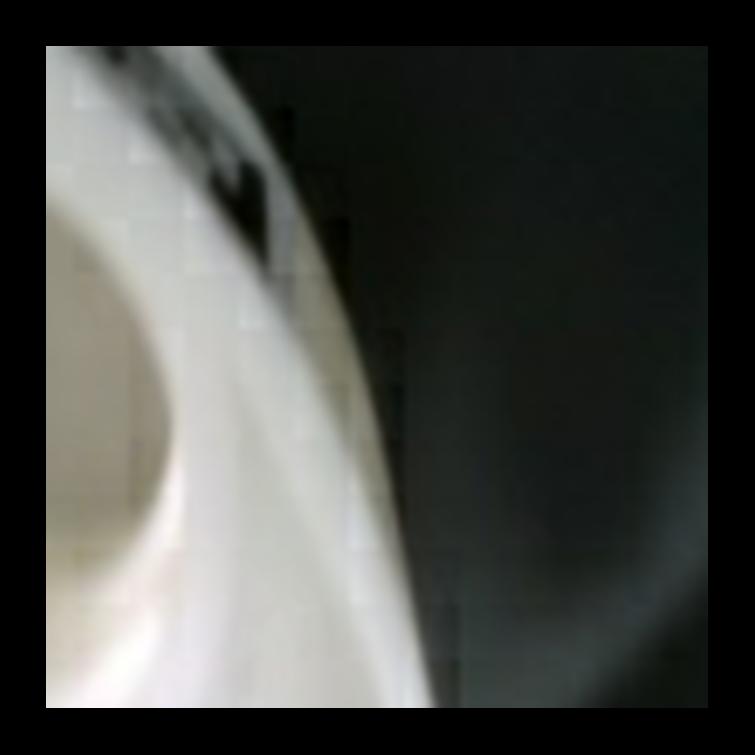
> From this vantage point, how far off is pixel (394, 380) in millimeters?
101 millimetres.
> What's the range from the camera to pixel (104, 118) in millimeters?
65 millimetres.
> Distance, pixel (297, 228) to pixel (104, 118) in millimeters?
33 millimetres.
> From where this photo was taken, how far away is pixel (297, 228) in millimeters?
96 millimetres.
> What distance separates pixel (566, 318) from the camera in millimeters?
102 millimetres.
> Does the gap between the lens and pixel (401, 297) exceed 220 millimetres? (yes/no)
No.
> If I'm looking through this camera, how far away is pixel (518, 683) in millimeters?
109 millimetres.
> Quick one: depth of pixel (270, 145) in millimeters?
95 millimetres.
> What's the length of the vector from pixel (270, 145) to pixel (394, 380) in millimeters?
17 millimetres.
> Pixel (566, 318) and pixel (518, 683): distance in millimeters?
22 millimetres.
